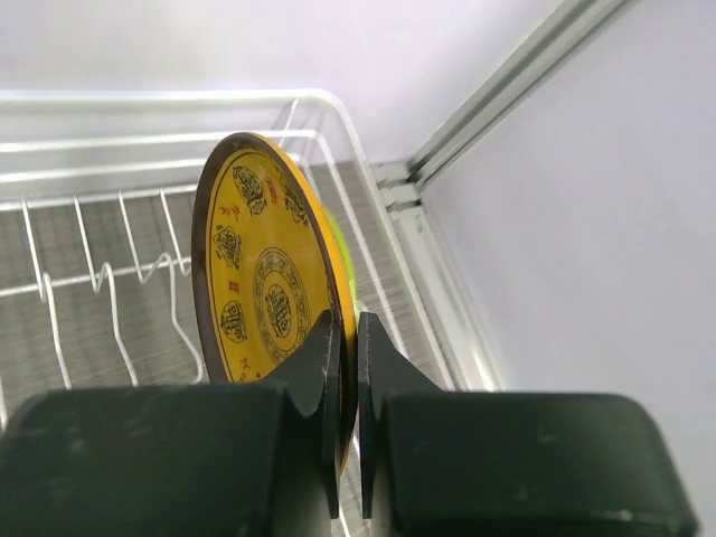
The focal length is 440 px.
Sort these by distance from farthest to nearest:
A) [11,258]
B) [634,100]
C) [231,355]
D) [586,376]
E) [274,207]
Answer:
1. [586,376]
2. [634,100]
3. [11,258]
4. [231,355]
5. [274,207]

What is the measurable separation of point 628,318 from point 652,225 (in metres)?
0.086

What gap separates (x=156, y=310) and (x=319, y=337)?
0.268 meters

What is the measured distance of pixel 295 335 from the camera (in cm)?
17.7

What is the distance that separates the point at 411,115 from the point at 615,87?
6.97 inches

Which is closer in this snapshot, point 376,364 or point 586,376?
point 376,364

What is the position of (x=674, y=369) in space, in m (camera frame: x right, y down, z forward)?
(0.264, 0.085, 0.363)

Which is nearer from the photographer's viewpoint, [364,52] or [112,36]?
[112,36]

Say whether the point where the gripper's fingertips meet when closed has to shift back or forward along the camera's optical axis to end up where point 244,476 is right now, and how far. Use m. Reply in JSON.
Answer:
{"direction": "back", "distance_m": 0.114}

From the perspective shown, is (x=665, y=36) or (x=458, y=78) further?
(x=458, y=78)

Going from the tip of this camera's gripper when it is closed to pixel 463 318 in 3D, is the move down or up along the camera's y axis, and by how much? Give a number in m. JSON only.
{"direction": "down", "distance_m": 0.038}

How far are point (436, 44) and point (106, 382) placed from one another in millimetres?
352

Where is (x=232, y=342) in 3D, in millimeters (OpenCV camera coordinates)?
(-65, 38, 223)

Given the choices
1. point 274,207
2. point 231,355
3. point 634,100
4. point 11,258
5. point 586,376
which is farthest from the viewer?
point 586,376

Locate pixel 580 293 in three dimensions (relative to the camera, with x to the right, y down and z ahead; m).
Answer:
(0.212, 0.025, 0.419)

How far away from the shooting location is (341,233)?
425 mm

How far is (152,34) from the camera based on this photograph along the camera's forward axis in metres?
0.235

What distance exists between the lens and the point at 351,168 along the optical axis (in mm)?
469

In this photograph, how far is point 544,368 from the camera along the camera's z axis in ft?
1.544

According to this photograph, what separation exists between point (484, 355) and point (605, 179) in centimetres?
22.4

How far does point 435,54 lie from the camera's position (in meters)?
0.354

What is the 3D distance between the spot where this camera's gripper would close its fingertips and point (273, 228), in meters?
0.054

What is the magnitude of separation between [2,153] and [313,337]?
0.277 meters

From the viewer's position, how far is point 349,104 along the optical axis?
37.2cm

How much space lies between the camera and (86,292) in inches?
12.51

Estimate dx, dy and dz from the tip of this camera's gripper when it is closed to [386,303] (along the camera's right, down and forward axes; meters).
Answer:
(0.029, 0.017, 0.274)

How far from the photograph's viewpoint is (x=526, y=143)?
0.427 metres
